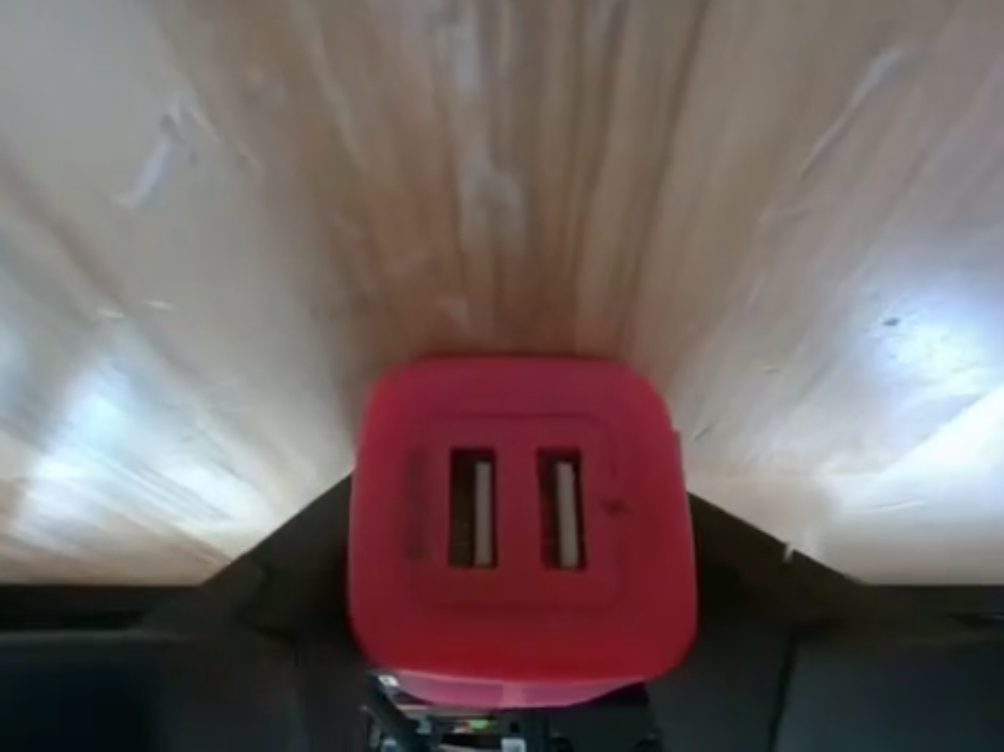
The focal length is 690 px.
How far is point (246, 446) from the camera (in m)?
0.10
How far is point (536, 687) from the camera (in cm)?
6.6
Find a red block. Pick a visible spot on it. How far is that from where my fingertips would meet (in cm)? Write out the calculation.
Where the fingertips would meet: at (503, 496), depth ≈ 11.0 cm
Red block: at (521, 520), depth ≈ 6.7 cm
Ahead = object depth - fingertip depth = 6.7 - 11.0 = -4.3 cm
Right of the fingertips ≈ -0.2 cm
Down from the fingertips ≈ -0.5 cm
Distance = √(ahead² + right² + down²) = √((-4.3)² + (-0.2)² + (-0.5)²) = 4.3 cm
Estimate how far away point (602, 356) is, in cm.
7.2
